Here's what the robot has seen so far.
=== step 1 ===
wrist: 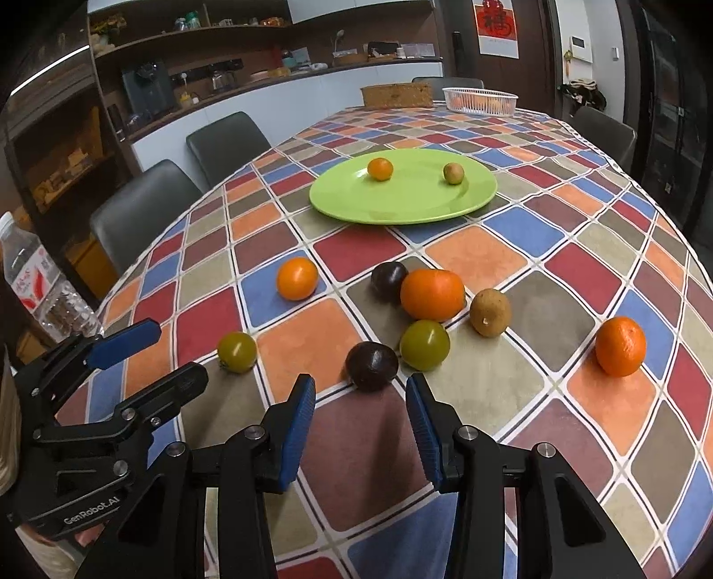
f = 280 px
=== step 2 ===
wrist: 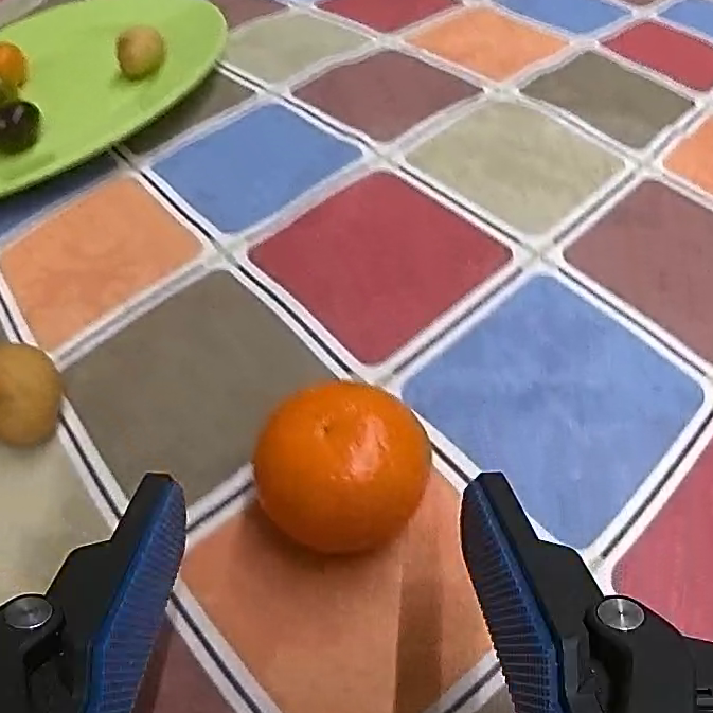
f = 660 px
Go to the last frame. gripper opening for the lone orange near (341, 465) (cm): 4
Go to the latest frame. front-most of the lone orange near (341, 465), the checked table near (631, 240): lone orange
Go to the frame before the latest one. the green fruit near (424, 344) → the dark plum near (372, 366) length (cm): 3
